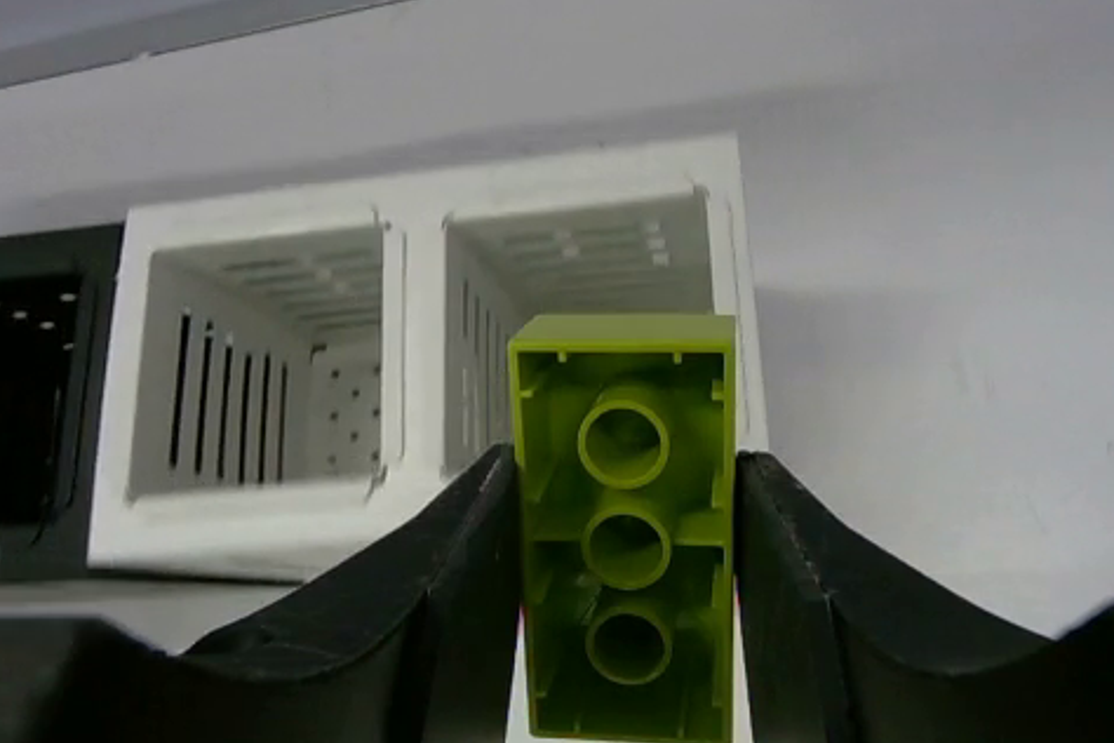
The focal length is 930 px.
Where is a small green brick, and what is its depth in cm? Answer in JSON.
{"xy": [623, 400], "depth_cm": 12.8}
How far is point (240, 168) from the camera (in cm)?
43.1
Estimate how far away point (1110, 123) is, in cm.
38.0
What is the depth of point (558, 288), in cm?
31.4
